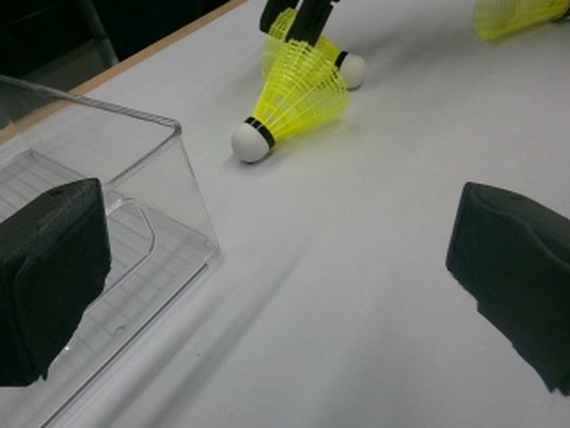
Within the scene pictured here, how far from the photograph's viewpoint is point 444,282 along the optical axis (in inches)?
7.13

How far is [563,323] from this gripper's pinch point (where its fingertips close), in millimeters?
65

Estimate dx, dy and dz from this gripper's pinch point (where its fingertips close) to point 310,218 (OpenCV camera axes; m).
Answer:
(0.014, 0.001, 0.111)

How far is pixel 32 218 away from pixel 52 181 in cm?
26.0

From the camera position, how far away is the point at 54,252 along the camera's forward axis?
7.0cm

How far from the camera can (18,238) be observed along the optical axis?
2.55 inches

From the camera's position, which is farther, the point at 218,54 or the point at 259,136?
the point at 218,54

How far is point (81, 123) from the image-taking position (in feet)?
0.726

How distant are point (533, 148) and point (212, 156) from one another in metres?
0.206

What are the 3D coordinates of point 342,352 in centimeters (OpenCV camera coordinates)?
(2.4, 5.7, 16.2)

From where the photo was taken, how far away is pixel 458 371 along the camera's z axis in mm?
151

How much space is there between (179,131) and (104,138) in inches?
3.22

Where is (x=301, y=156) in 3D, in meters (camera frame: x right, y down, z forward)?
(0.011, -0.040, 0.270)

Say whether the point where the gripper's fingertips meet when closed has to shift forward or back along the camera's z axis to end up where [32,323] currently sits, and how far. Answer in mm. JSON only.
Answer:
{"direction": "back", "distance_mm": 49}

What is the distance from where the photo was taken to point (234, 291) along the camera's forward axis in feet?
0.632

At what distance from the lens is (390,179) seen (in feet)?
0.783

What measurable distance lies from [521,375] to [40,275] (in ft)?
0.527

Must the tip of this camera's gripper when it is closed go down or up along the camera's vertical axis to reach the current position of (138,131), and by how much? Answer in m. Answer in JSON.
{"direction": "up", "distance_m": 0.042}

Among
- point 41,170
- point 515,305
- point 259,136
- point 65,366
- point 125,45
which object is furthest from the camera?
point 125,45

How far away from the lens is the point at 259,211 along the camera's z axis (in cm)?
23.5

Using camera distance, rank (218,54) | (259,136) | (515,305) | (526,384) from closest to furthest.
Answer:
(515,305) → (526,384) → (259,136) → (218,54)

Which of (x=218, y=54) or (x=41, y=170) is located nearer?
(x=41, y=170)

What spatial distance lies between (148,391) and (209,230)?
0.259ft

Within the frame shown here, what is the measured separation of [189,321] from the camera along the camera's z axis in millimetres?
182

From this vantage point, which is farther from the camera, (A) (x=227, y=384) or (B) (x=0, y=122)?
(B) (x=0, y=122)

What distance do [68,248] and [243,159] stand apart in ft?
0.649

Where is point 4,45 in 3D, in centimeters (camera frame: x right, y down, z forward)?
(-110.7, -66.6, 142.3)
